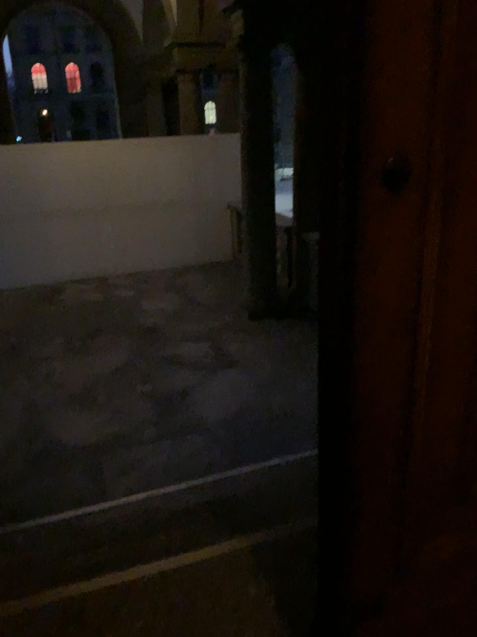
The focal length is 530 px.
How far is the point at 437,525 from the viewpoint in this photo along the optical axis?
55.3 inches

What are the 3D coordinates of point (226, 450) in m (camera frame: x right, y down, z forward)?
(-0.08, 1.03, 3.93)

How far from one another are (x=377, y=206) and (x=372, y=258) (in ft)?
0.34

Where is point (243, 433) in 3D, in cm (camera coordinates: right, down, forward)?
(5, 95, 416)

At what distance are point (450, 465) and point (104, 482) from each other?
9.19ft

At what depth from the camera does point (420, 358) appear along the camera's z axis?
118 cm

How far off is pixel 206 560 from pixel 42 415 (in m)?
3.04

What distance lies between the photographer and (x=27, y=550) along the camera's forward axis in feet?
8.07

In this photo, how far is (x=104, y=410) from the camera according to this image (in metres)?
4.63

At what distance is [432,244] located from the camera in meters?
1.10

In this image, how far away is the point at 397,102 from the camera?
98cm

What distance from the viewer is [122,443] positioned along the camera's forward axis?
13.5 feet

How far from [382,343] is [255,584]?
1156 mm

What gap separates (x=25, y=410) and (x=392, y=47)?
4513 millimetres

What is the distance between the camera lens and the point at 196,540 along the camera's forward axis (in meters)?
2.18

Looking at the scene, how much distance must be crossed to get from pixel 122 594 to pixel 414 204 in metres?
1.60

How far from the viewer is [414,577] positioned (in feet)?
4.69

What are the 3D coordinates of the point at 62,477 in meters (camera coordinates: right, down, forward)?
(-1.23, 1.17, 3.72)
